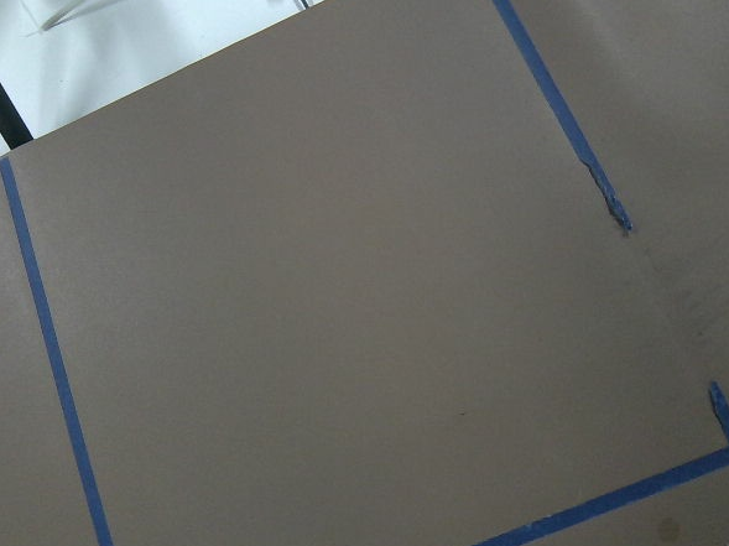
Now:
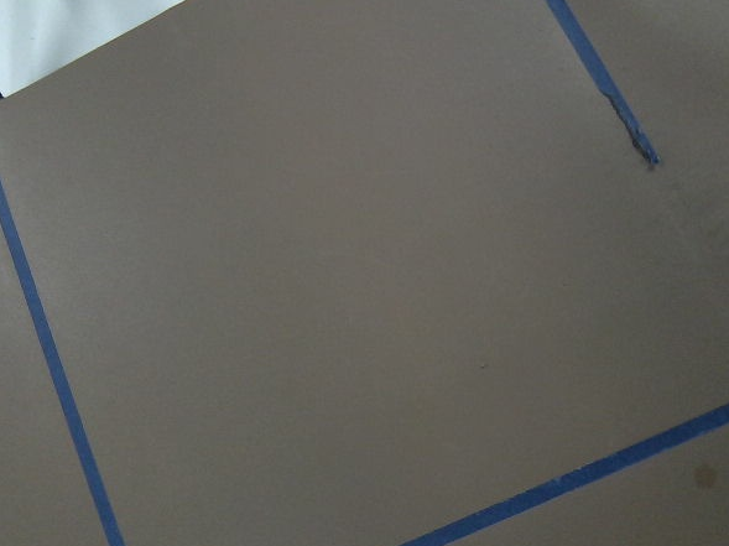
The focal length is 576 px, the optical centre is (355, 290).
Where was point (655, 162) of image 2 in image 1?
[628, 229]
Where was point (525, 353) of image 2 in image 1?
[502, 403]
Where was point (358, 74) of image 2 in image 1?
[358, 135]
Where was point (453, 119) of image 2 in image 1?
[444, 180]
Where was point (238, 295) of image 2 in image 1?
[237, 334]
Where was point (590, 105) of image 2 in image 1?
[571, 173]
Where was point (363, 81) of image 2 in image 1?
[362, 141]
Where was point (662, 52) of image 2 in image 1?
[640, 126]
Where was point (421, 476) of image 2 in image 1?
[399, 515]
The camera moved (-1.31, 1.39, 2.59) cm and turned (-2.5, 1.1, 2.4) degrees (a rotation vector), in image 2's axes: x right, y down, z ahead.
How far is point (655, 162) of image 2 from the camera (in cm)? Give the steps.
Match in image 1: (628, 229)
Lens distortion: small
With the camera's turn undone = (628, 229) rotated by (2.5, -1.1, -2.4) degrees = (613, 193)
Disparity in x = 613 - 655 = -42 px
Pixels from centre = 613 - 355 = 258 px
Depth = (focal length * move right - pixels from centre * move ahead) / disparity = (576 * (-1.31) - 258 * 2.59) / (-42) = (-754.56 - 668.22) / (-42) = -1422.78 / (-42) = 33.9 cm
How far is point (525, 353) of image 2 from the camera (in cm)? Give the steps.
Match in image 1: (502, 403)
Lens distortion: small
With the camera's turn undone = (502, 403) rotated by (2.5, -1.1, -2.4) degrees = (493, 371)
Disparity in x = 493 - 525 = -32 px
Pixels from centre = 493 - 355 = 138 px
Depth = (focal length * move right - pixels from centre * move ahead) / disparity = (576 * (-1.31) - 138 * 2.59) / (-32) = (-754.56 - 357.42) / (-32) = -1111.98 / (-32) = 34.7 cm
